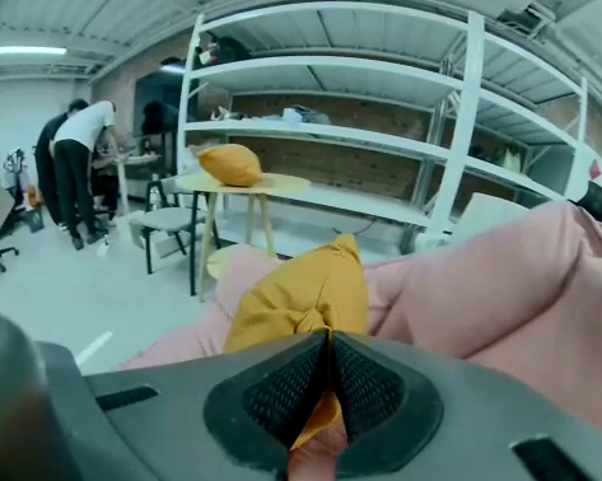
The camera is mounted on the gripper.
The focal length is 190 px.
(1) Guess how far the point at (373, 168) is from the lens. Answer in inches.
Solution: 64.6 inches.
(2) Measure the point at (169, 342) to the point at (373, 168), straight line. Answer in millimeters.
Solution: 1830 millimeters.
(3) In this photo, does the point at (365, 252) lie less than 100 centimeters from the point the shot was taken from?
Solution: No.
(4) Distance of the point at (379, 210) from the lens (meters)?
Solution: 1.130 meters.
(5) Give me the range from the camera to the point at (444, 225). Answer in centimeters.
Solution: 102.2 centimeters.
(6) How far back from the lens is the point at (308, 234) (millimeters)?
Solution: 1807 millimeters.
